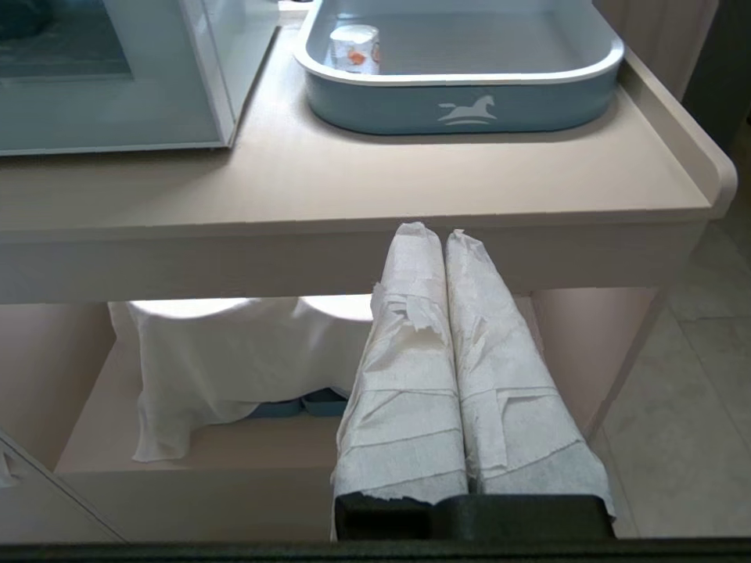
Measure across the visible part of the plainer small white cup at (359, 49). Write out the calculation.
True size ≈ 5.0 cm
Endpoints: (330, 49), (379, 49)
Size in the image = 379 - 330 = 49 px
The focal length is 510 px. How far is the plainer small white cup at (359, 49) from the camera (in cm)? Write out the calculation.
Depth = focal length · true size / size in the image = 510 · 5.0 / 49 = 52.0 cm
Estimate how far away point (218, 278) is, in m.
0.466
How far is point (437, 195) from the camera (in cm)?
43.4
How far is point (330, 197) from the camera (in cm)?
43.7
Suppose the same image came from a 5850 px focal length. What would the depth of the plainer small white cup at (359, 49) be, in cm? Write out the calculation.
Depth = focal length · true size / size in the image = 5850 · 5.0 / 49 = 596.9 cm
